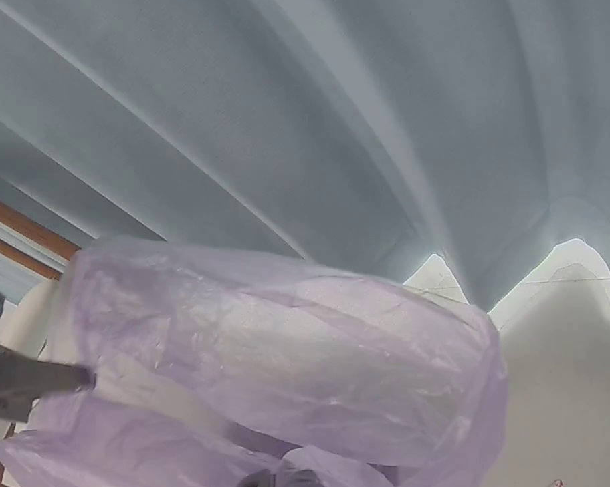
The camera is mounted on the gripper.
closer: the point at (487,3) or the point at (134,58): The point at (487,3)
true distance the point at (368,196) to the point at (203,190): 22.8 centimetres
the point at (561,472) distance to camera: 29.4 centimetres
the point at (469,35) vs the point at (203,190) farther: The point at (203,190)
depth of the point at (368,196): 45.2 centimetres
the point at (57,201) depth from viewpoint: 53.4 centimetres
the point at (469,35) / the point at (57,201) distance: 63.9 centimetres
